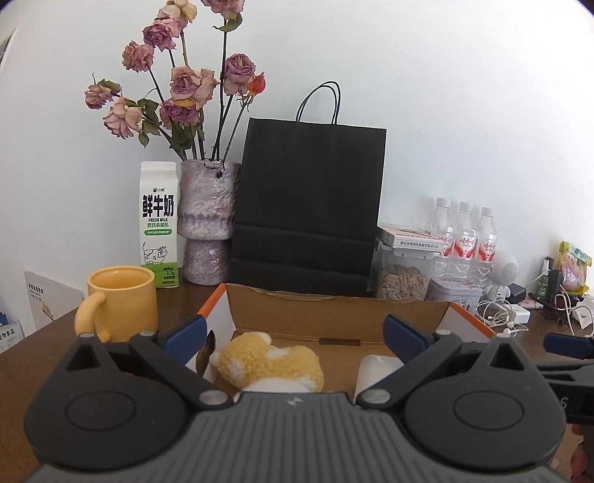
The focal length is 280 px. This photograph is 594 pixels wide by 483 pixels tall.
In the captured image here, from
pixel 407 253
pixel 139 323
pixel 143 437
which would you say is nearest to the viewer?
pixel 143 437

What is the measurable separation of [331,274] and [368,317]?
14.8cm

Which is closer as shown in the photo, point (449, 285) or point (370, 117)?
point (449, 285)

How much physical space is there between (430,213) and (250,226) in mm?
390

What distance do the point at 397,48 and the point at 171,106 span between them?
52.2cm

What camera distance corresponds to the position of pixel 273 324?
360 mm

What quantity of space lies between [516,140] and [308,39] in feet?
1.907

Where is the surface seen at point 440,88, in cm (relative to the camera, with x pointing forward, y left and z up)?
(51.0, -34.3, 37.6)

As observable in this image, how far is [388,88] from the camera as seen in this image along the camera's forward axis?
52.4cm

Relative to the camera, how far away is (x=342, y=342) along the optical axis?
1.185 feet

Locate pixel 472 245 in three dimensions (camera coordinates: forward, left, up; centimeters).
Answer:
(52.1, -39.1, 0.7)

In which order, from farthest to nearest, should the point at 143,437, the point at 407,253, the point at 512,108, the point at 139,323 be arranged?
the point at 512,108, the point at 407,253, the point at 139,323, the point at 143,437

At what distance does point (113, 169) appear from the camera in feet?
2.002

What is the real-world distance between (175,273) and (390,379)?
49.2cm

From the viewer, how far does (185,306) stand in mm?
421

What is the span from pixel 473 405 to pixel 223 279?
52.5cm

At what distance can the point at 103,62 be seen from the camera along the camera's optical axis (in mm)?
551

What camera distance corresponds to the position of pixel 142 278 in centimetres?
34.0

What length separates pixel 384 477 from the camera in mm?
34

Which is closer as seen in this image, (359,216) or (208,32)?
(359,216)

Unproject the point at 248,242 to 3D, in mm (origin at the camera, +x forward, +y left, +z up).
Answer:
(501, 84, 10)

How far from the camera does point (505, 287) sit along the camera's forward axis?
527 millimetres
